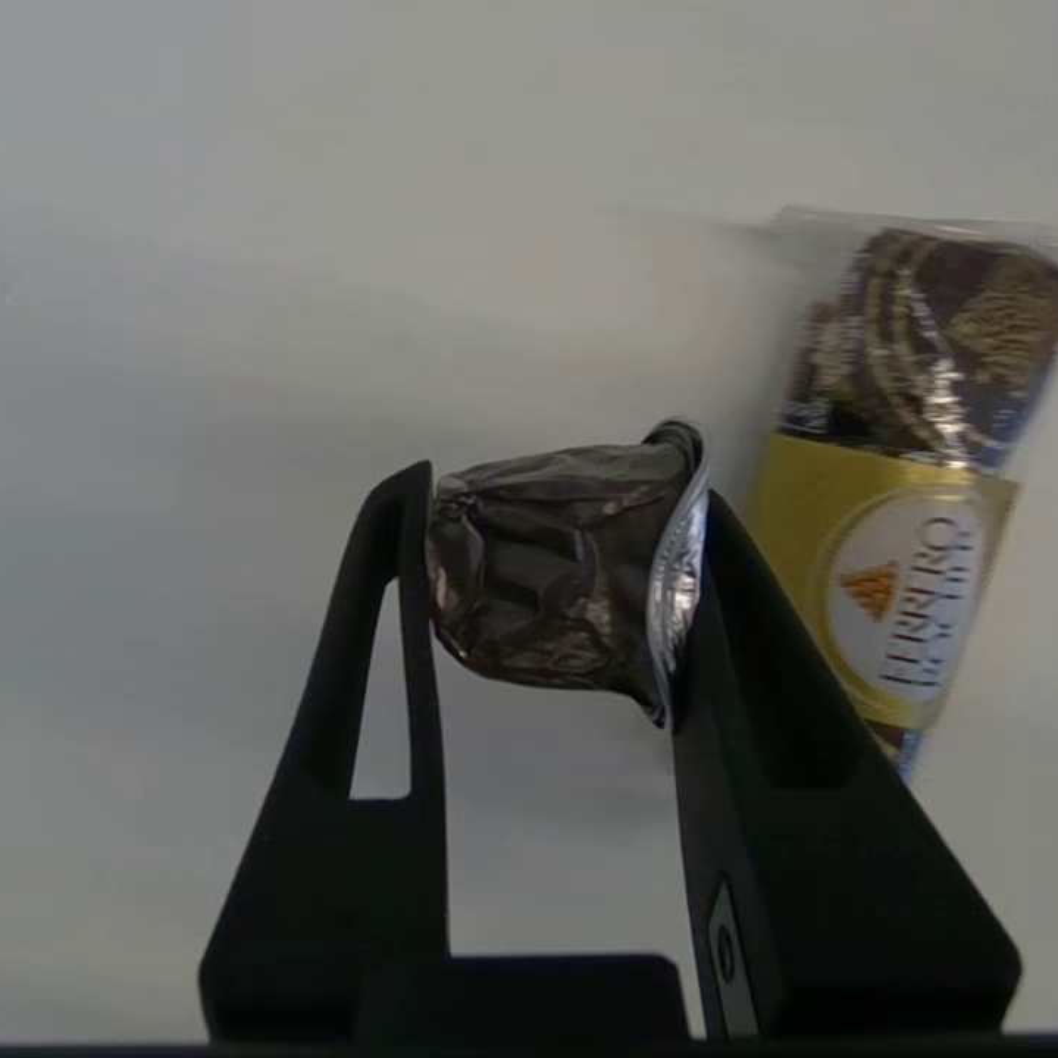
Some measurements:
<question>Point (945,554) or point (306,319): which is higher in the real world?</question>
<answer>point (945,554)</answer>
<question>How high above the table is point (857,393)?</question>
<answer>1.0 inches</answer>
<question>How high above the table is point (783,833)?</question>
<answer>4.7 inches</answer>
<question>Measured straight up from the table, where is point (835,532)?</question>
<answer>1.1 inches</answer>
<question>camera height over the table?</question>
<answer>7.5 inches</answer>
